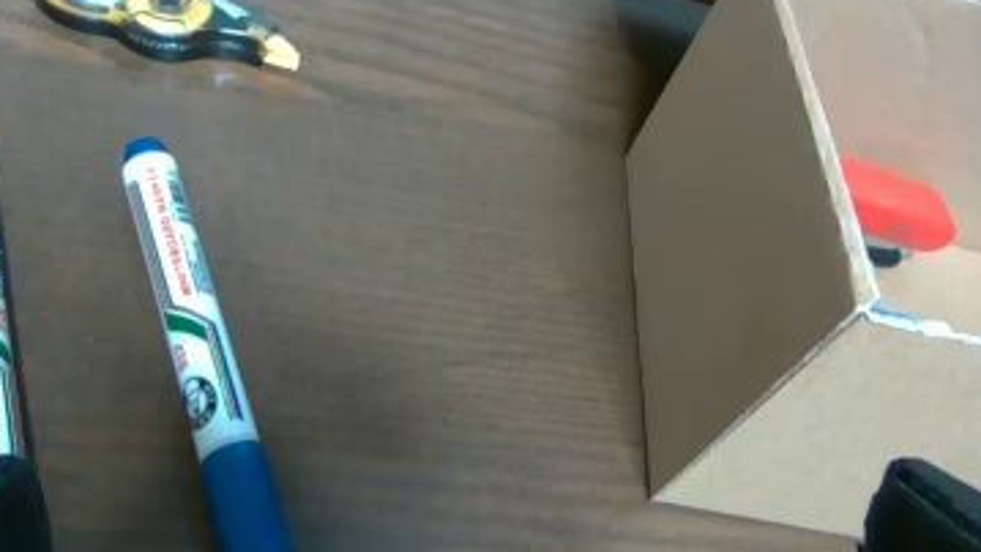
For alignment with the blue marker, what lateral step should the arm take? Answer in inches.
Left 2.0 inches
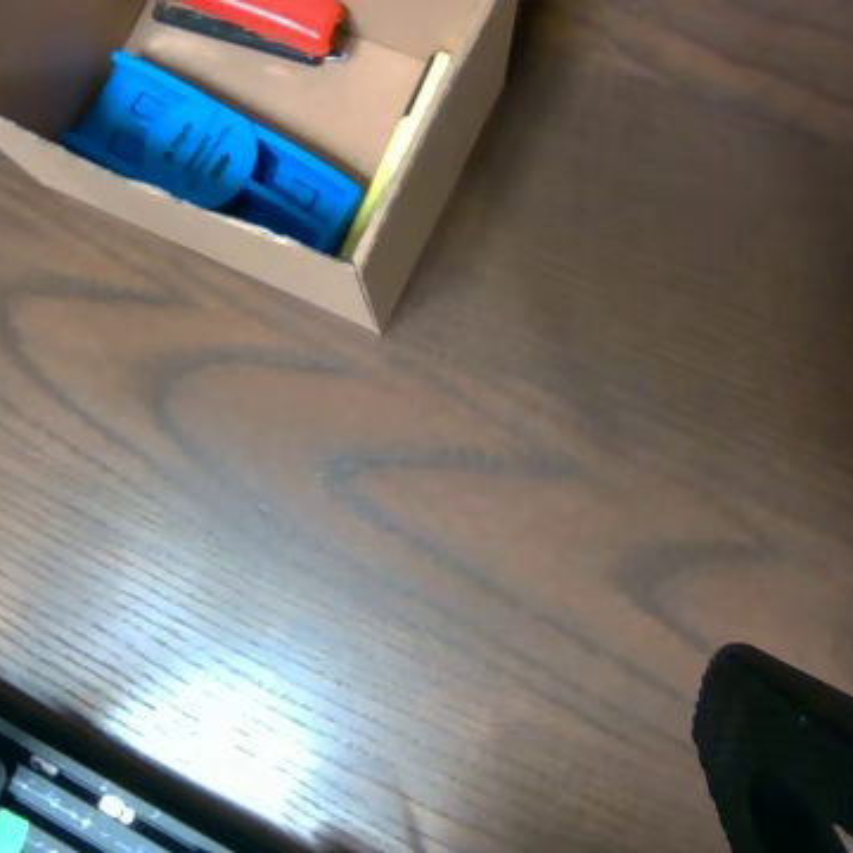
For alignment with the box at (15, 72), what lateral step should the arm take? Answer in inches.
Left 5.5 inches
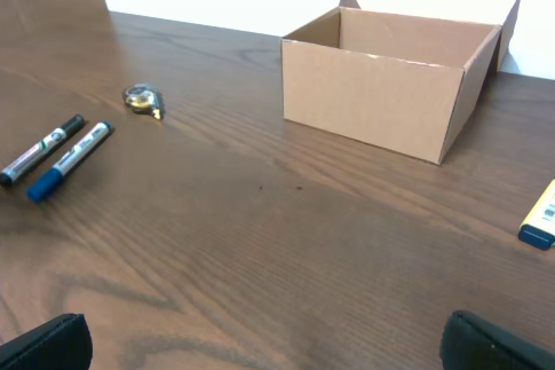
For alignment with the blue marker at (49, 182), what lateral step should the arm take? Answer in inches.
Left 8.8 inches
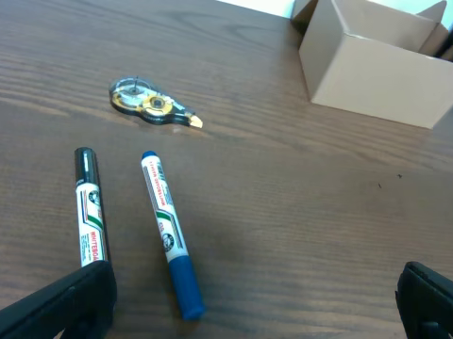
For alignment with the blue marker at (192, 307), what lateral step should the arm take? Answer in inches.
Left 1.5 inches
